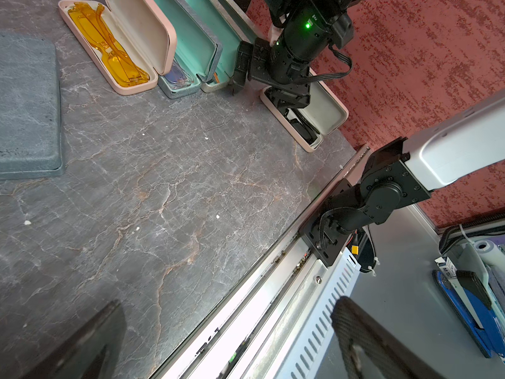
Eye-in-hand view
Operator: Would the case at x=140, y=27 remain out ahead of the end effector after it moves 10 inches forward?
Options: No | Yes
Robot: Yes
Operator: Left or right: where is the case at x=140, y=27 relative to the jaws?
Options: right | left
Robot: left
